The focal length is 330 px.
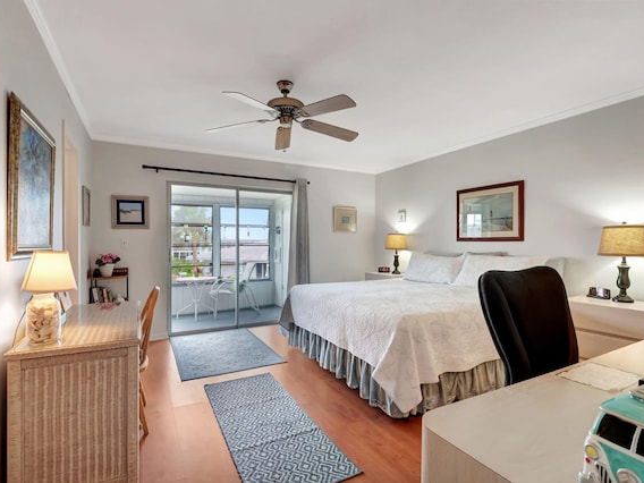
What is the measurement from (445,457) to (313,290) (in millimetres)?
2868

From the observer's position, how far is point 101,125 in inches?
142

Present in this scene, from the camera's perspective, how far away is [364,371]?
8.61 feet

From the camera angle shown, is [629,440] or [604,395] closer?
[629,440]

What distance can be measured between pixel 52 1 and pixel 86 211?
2.23 meters

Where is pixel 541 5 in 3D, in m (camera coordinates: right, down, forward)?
(1.19, -1.28, 1.86)

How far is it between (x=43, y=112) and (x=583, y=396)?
288 centimetres

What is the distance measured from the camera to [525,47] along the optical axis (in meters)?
2.24

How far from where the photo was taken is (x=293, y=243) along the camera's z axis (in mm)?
5101

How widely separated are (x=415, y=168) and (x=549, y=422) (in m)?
4.72

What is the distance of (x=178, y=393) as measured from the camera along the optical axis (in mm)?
2733

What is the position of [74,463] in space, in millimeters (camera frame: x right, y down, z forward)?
(-1085, 969, 1428)

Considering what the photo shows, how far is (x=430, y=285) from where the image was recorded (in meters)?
3.99

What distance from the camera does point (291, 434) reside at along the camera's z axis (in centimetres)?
218

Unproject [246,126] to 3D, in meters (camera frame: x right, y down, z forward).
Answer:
(-0.84, -1.27, 3.66)

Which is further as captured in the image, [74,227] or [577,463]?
[74,227]

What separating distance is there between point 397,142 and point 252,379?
325 centimetres

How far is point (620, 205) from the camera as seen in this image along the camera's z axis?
10.1ft

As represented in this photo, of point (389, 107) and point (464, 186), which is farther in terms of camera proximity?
point (464, 186)

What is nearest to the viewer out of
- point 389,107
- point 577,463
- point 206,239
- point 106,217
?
point 577,463

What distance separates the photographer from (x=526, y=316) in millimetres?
1285

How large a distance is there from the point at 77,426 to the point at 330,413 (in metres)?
1.61

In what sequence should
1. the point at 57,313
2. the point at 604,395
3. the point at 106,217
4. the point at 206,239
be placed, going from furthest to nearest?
the point at 206,239 → the point at 106,217 → the point at 57,313 → the point at 604,395
